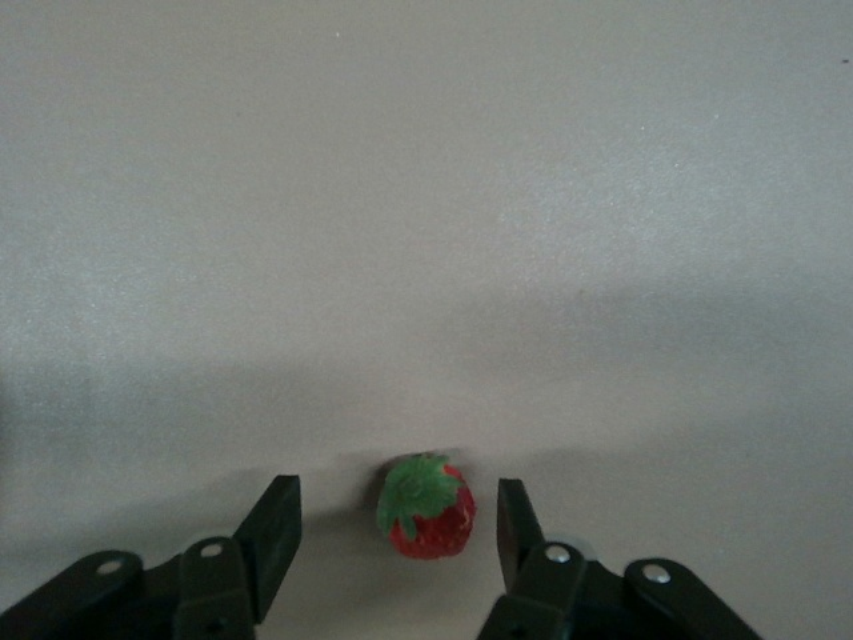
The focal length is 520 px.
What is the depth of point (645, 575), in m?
0.104
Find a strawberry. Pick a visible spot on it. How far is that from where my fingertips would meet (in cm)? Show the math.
Where the fingertips would meet: at (398, 521), depth ≈ 16.4 cm
Strawberry: at (428, 510), depth ≈ 15.0 cm
Ahead = object depth − fingertip depth = 15.0 − 16.4 = -1.4 cm
Right of the fingertips ≈ 1.0 cm
Down from the fingertips ≈ -0.9 cm
Distance = √(ahead² + right² + down²) = √((-1.4)² + 1.0² + (-0.9)²) = 1.9 cm
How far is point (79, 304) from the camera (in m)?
0.170
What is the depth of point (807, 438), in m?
0.189
